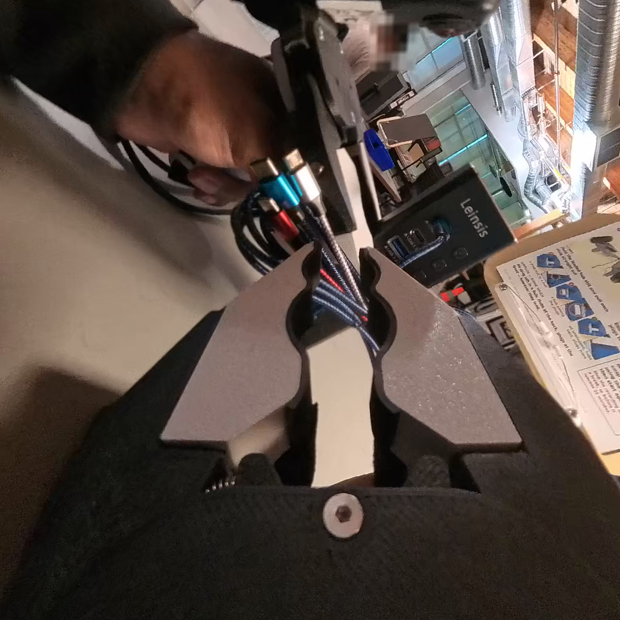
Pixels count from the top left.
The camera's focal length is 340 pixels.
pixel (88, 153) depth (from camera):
20 centimetres
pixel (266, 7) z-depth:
15 centimetres
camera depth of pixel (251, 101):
16 centimetres
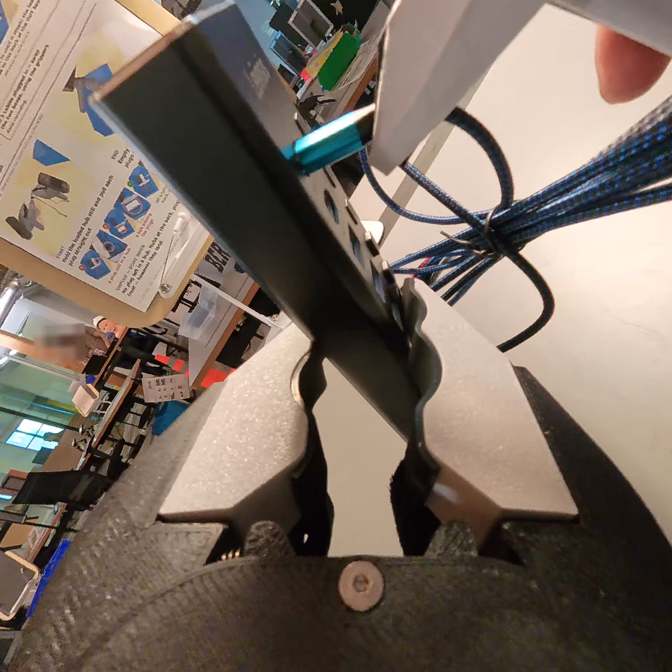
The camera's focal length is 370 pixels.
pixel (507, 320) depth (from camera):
23 centimetres
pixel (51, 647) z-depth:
5 centimetres
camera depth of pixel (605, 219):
20 centimetres
